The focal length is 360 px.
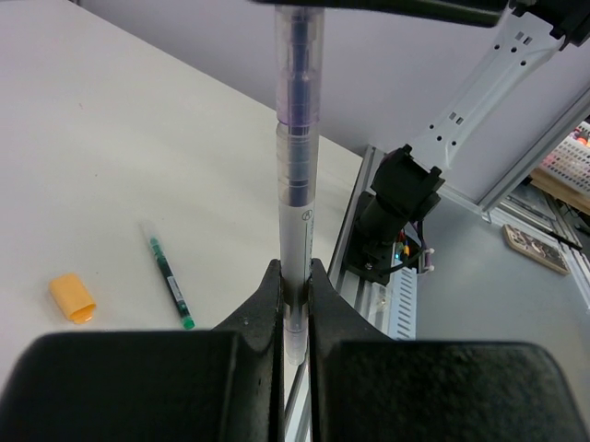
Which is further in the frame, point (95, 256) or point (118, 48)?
point (118, 48)

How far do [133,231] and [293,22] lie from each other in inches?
15.07

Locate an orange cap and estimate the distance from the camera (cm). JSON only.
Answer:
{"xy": [73, 296], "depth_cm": 30.9}

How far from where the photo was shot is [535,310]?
23.86 inches

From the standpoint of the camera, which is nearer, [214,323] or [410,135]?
[214,323]

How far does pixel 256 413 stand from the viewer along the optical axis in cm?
5.2

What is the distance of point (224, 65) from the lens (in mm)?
791

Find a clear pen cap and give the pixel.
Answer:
(300, 64)

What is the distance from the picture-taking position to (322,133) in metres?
0.826

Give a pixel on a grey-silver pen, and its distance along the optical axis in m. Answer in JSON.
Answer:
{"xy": [297, 212], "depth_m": 0.101}

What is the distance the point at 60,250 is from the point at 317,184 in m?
0.387

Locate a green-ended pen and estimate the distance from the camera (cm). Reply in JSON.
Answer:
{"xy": [171, 281], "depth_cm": 36.7}

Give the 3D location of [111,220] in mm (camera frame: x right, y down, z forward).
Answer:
(-210, -3, 399)

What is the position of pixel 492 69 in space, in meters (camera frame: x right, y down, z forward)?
(0.219, -0.175, 0.407)

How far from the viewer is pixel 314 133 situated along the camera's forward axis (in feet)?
0.277

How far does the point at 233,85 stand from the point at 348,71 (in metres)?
0.260

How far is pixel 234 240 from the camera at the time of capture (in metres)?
0.451

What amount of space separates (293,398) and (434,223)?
64.9cm

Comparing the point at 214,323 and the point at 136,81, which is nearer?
the point at 214,323

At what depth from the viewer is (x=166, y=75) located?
67.7 centimetres

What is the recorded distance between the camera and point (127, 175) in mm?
457
